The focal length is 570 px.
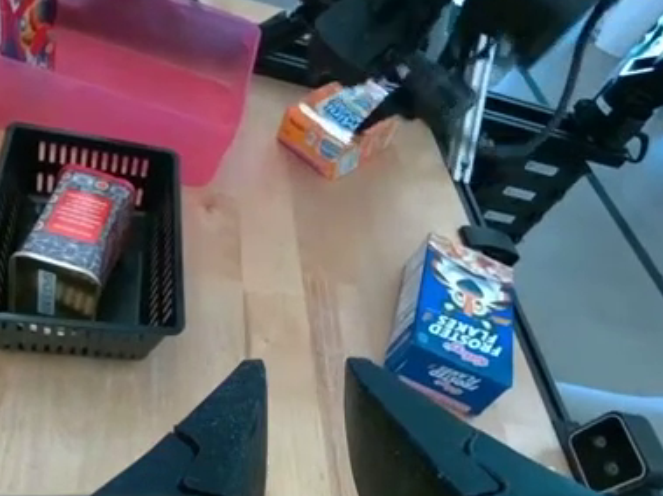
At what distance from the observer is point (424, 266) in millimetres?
424

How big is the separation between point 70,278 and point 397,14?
283 millimetres

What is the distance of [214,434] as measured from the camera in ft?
0.23

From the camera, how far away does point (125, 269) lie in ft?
1.19

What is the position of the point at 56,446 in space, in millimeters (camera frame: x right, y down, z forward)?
(-142, 103, 271)

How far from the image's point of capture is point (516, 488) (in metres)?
0.06

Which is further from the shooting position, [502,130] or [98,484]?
[502,130]

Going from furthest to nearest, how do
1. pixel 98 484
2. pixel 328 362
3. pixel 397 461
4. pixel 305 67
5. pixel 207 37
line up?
pixel 305 67
pixel 207 37
pixel 328 362
pixel 98 484
pixel 397 461

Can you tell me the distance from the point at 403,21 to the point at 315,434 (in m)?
0.28

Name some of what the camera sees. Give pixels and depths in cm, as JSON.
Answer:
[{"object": "black basket", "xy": [144, 289], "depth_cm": 35.3}]

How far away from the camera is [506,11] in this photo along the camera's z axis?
1.264ft

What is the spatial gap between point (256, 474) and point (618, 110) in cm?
76.1

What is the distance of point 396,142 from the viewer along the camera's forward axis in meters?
0.62

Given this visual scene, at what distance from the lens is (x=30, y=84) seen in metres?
0.38

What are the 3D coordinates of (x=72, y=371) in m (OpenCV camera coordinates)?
(-0.147, 0.070, 0.302)

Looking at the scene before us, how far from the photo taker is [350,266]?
0.46 m

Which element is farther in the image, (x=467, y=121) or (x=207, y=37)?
(x=467, y=121)

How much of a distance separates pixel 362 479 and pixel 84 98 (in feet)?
1.21
